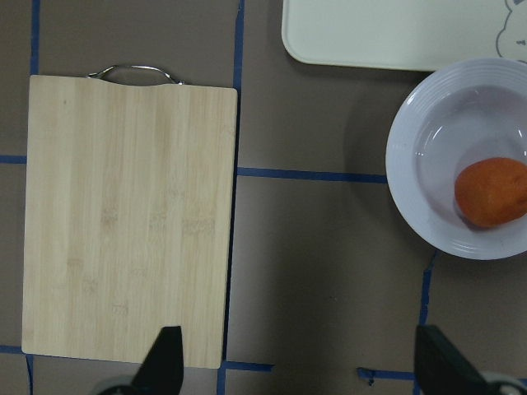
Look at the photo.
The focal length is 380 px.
As shown by the wrist cam, the gripper reaches the plate at x=464, y=117 in aim by moving up.
The plate at x=464, y=117 lies to the gripper's right.
In the pointing direction, the distance still to close between the jaws and the plate at x=464, y=117 is 11.7 in.
